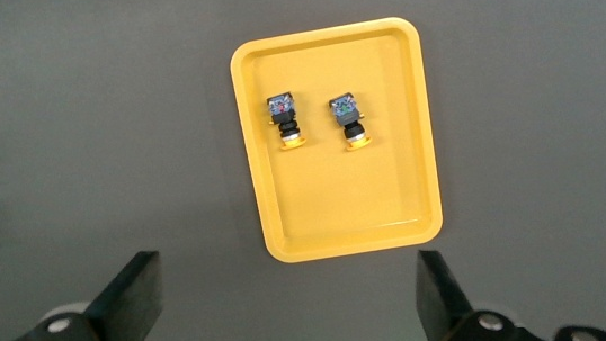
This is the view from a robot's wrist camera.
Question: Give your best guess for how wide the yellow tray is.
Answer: Roughly 264 mm

